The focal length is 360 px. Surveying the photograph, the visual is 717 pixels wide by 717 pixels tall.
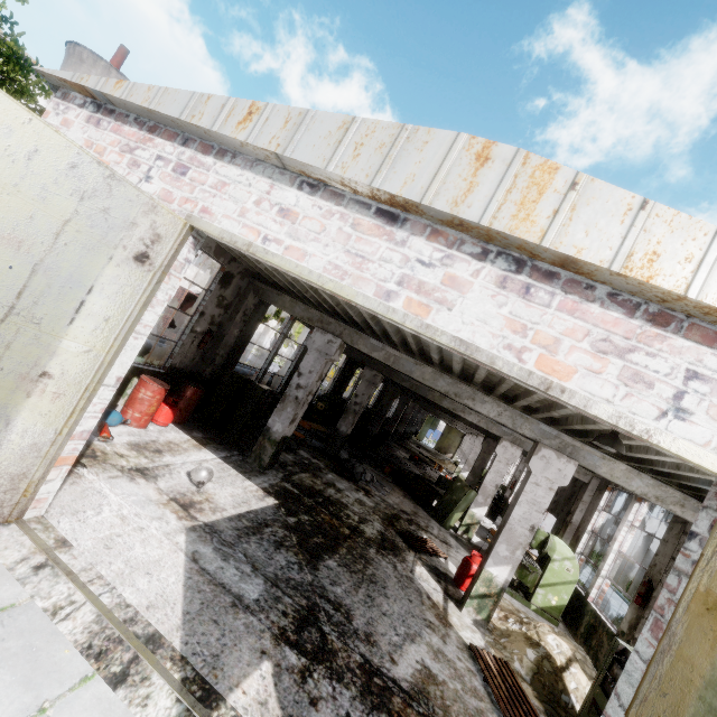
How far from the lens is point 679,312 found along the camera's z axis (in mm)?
2816

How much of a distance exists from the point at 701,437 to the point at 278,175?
4540mm

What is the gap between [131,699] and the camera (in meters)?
3.05

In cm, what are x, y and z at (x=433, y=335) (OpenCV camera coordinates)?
(67, -21, 324)

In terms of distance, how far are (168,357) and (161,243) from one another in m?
6.05

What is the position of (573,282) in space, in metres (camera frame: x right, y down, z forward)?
(1.83, -0.64, 3.05)

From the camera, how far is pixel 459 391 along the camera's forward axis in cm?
842

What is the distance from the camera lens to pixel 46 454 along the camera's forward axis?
13.0 ft

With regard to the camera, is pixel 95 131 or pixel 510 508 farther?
pixel 510 508

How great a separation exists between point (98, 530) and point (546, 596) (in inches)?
428

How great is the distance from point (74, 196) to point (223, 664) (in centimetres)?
485

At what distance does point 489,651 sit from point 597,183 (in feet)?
25.6

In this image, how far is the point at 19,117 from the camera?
9.67ft

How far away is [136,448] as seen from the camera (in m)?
6.93

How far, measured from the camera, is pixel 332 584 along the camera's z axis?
605cm

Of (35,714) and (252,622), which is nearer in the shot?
(35,714)

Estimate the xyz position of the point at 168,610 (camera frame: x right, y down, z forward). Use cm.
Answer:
(-209, 277, 395)

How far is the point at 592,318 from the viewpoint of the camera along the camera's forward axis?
2.96 m

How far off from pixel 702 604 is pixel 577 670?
251 inches

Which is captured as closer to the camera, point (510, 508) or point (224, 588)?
point (224, 588)

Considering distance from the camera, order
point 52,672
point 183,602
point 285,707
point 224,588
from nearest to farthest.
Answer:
1. point 52,672
2. point 285,707
3. point 183,602
4. point 224,588

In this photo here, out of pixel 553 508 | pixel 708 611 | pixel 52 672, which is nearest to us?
pixel 708 611

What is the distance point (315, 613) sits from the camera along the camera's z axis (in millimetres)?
5145
